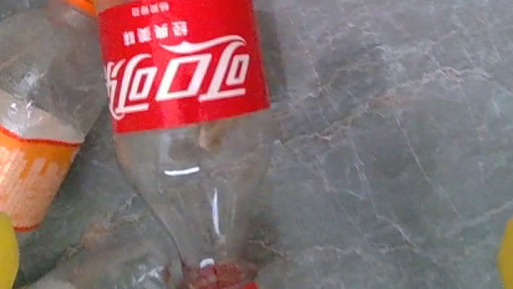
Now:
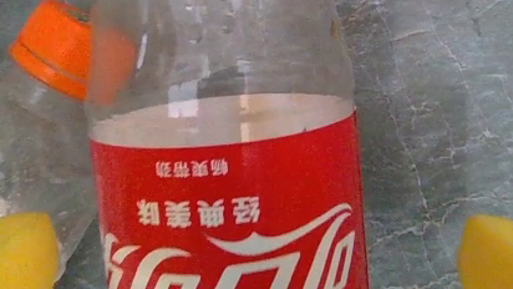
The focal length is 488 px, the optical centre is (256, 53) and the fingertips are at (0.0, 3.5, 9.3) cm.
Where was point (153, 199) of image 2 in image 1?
[131, 29]
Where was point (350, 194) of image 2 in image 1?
[244, 34]
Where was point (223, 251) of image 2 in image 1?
[168, 51]
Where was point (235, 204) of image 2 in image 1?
[173, 25]
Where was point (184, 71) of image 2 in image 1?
out of view
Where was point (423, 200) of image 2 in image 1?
[315, 73]
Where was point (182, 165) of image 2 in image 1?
[144, 7]
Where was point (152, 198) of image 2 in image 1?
[130, 29]
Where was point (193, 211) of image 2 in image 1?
[152, 31]
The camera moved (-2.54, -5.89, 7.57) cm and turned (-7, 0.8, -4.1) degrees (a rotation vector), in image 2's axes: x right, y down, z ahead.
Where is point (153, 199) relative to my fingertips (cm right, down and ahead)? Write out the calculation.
Same point in image 1: (131, 29)
Lens distortion: small
Corrected for the turn = (131, 29) rotated by (7, -0.8, 4.1) degrees = (126, -41)
Parallax in y = -41 - 199 = -240 px
Pixels from centre = -41 - 53 = -94 px
Depth = (focal length * move down - pixels from centre * move ahead) / parallax = (488 * (-5.89) - (-94) * 7.57) / (-240) = (-2874.32 - (-711.58)) / (-240) = -2162.74 / (-240) = 9.0 cm
Right of the camera = (x - centre x) * depth / focal length = (153 - 256) * 9.0 / 488 = -1.9 cm
Down from the camera = (y - centre y) * depth / focal length = (199 - 53) * 9.0 / 488 = 2.7 cm
Offset = (right, down, depth) - fingertips = (-1.9, 2.7, 9.0) - (0.0, 3.5, 9.3) = (-1.9, -0.8, -0.3) cm
Between the fingers? yes
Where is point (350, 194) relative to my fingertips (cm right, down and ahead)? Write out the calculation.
Same point in image 1: (244, 34)
Lens distortion: small
Corrected for the turn = (244, 34) rotated by (7, -0.8, 4.1) degrees = (241, -27)
Parallax in y = -27 - 194 = -221 px
Pixels from centre = -27 - 53 = -80 px
Depth = (focal length * move down - pixels from centre * move ahead) / parallax = (488 * (-5.89) - (-80) * 7.57) / (-221) = (-2874.32 - (-605.6)) / (-221) = -2268.72 / (-221) = 10.3 cm
Right of the camera = (x - centre x) * depth / focal length = (350 - 256) * 10.3 / 488 = 2.0 cm
Down from the camera = (y - centre y) * depth / focal length = (194 - 53) * 10.3 / 488 = 3.0 cm
Offset = (right, down, depth) - fingertips = (2.0, 3.0, 10.3) - (0.0, 3.5, 9.3) = (2.0, -0.5, 1.0) cm
Between the fingers? maybe
